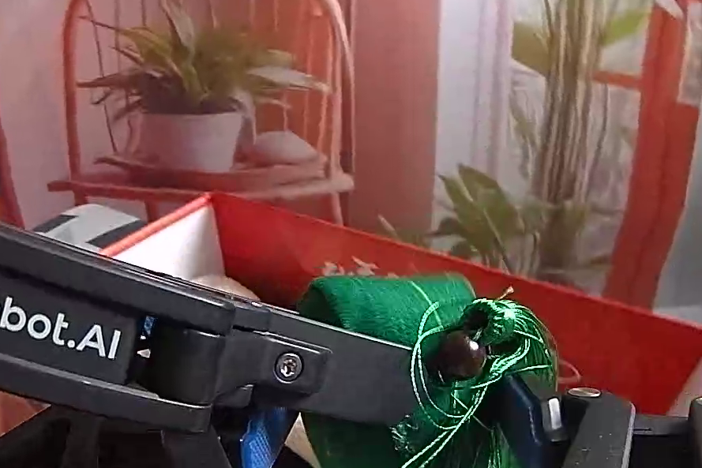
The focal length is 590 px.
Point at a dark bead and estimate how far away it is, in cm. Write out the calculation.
Location: (458, 360)
Edge pixels: (439, 346), (482, 370)
Span in pixels = √((482 - 439)² + (370 - 346)²) = 49 px
Actual span ≈ 1.1 cm
Depth = focal length · actual span / span in pixels = 590 · 1.1 / 49 = 13.2 cm
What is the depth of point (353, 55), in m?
0.75
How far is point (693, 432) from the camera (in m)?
0.08
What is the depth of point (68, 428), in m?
0.08
